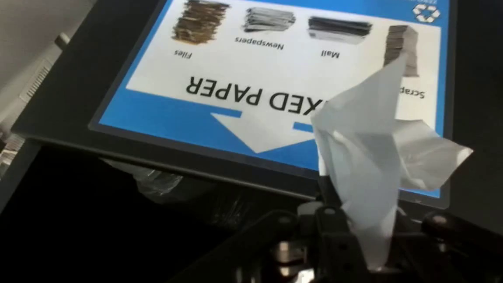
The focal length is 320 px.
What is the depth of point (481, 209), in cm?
24.0
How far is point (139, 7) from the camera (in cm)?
33.9
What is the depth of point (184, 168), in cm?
26.1
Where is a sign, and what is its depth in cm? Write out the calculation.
Location: (249, 55)
Edges: (122, 81), (445, 81)
Size in pixels = 445 - 122 = 323 px
Actual size ≈ 29.5 cm
Depth = focal length * actual size / size in pixels = 320 * 29.5 / 323 = 29.2 cm
